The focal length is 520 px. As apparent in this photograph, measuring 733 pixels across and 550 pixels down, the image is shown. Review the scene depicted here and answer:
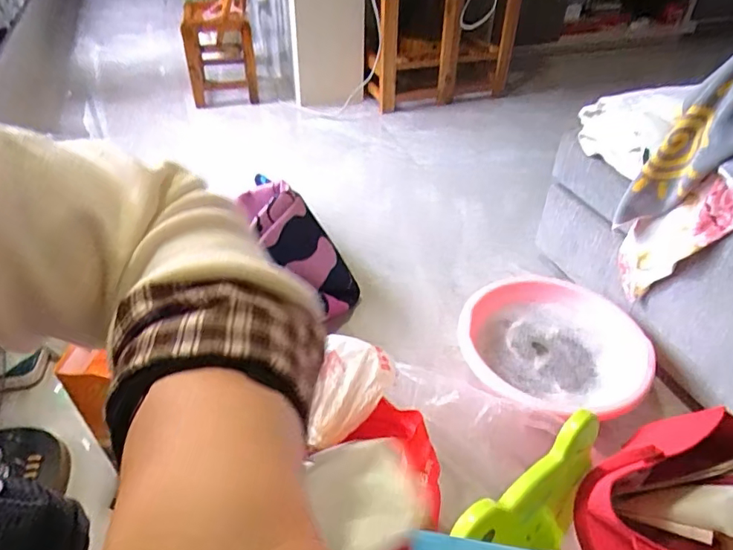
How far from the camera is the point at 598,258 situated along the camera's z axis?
4.489 feet

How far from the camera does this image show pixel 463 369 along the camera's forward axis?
50.31 inches

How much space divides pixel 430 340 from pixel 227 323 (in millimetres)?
1241

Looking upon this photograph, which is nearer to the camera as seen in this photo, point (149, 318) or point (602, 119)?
point (149, 318)

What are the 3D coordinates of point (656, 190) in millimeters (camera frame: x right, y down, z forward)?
(634, -184, 1136)

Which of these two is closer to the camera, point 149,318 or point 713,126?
point 149,318

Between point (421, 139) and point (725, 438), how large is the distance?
5.197ft

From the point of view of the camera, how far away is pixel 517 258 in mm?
1634

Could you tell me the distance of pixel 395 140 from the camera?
2139 mm

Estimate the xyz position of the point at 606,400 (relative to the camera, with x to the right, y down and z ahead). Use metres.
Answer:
(0.499, 0.262, 1.080)

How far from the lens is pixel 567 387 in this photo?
1103 mm

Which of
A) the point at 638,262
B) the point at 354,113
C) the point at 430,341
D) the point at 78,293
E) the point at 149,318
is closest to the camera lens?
the point at 149,318

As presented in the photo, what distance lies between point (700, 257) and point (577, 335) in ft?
1.006

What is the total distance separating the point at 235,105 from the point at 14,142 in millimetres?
2485

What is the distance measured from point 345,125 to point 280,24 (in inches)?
20.68

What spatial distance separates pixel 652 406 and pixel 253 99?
197.8 cm

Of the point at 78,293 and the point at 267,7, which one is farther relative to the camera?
the point at 267,7

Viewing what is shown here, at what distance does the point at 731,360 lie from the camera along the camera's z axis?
1.064 m

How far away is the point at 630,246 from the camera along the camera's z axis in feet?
4.029

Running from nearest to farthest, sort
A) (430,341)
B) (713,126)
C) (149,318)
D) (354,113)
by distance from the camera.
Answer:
(149,318), (713,126), (430,341), (354,113)

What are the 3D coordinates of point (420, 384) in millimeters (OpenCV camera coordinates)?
(102, 207, 980)

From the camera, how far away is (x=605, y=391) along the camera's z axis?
3.620ft

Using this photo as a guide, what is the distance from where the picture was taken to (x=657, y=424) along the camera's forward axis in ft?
3.001
